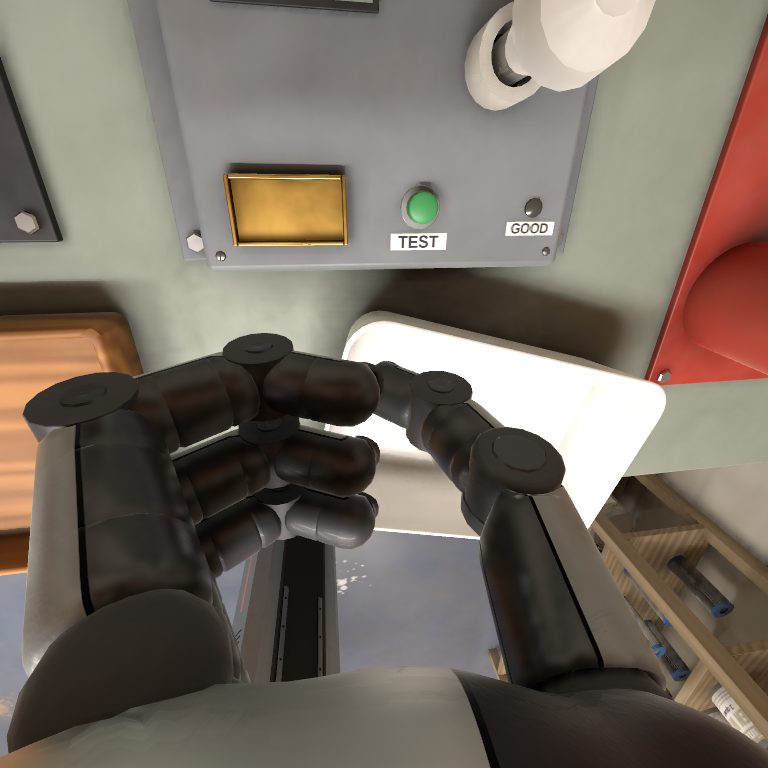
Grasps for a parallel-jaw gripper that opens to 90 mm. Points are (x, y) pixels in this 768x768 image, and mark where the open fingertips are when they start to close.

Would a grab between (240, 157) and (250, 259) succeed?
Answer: Yes

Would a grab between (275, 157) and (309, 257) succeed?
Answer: Yes

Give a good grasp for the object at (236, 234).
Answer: [[285, 156], [294, 260]]

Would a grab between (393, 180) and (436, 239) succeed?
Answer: Yes

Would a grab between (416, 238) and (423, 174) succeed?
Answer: Yes

